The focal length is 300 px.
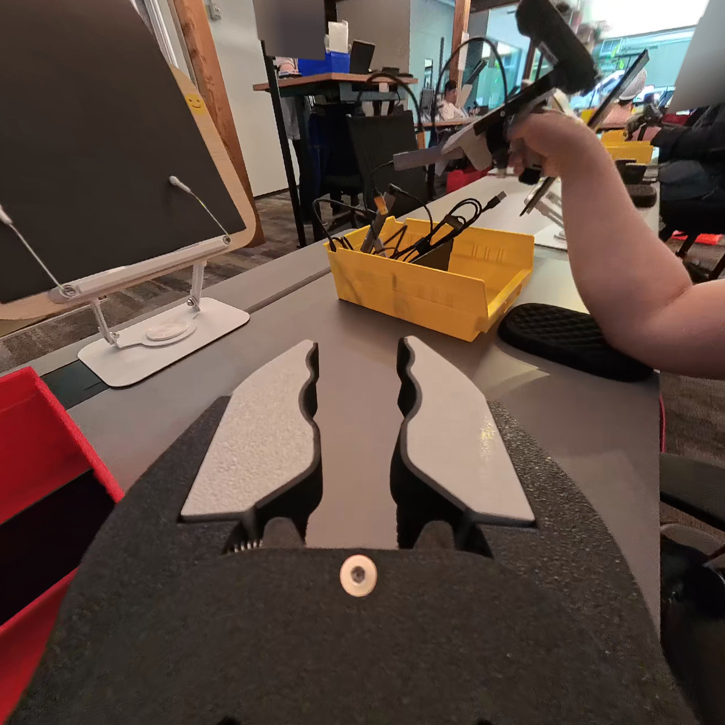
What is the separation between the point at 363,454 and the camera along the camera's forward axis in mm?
308

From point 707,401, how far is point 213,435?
1859 mm

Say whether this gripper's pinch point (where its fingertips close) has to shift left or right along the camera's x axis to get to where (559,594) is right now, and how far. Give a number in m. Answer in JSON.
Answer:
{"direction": "right", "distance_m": 0.034}

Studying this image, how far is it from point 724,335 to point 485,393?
245 mm

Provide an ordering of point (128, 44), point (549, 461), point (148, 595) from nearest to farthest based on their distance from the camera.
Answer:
point (148, 595)
point (549, 461)
point (128, 44)

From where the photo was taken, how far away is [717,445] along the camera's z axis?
1091 millimetres

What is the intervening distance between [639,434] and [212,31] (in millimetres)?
5893

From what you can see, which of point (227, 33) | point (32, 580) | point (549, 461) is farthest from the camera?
point (227, 33)

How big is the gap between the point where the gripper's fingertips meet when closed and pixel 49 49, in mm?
492

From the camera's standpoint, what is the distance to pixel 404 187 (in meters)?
1.51

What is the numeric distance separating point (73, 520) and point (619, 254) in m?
0.59

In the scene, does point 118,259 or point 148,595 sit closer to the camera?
point 148,595

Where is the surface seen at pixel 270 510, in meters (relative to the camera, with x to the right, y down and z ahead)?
(-0.019, 0.031, 0.064)

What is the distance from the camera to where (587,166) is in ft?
1.21

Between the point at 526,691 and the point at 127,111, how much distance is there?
55.7 cm

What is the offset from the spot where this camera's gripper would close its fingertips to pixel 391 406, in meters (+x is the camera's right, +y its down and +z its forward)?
(0.034, 0.060, 0.213)

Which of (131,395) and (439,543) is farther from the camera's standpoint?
(131,395)

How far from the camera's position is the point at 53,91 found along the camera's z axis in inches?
12.55

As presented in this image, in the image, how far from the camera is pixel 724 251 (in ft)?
7.45

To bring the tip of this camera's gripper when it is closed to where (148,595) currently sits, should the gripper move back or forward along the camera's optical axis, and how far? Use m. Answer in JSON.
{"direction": "back", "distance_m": 0.094}

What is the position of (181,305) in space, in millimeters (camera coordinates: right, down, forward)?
(-341, -107, 573)

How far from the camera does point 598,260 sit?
15.02 inches

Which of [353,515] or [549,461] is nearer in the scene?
[549,461]

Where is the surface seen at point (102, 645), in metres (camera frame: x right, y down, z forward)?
(-0.038, 0.041, 0.045)

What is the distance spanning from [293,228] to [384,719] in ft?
13.00

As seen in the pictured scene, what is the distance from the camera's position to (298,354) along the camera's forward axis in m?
0.11

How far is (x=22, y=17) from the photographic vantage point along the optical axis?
0.31 m
